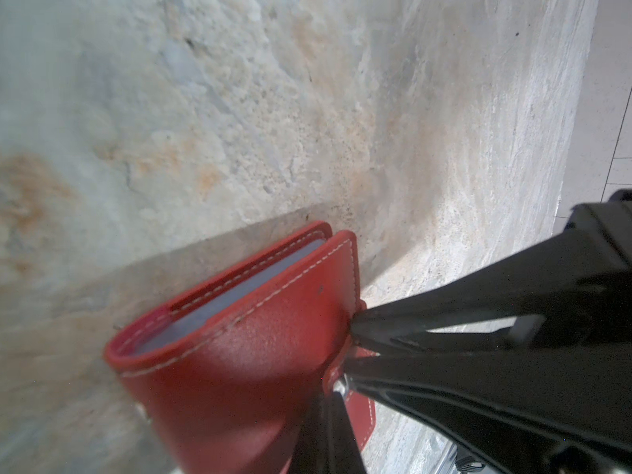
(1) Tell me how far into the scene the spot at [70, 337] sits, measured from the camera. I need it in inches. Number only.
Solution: 2.3
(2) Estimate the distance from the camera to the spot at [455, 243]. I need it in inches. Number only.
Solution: 7.3
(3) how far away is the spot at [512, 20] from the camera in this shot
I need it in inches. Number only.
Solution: 7.0
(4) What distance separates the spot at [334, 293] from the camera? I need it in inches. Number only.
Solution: 3.8
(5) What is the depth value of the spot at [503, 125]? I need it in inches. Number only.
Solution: 8.0
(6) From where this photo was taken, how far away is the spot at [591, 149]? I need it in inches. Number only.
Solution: 17.2
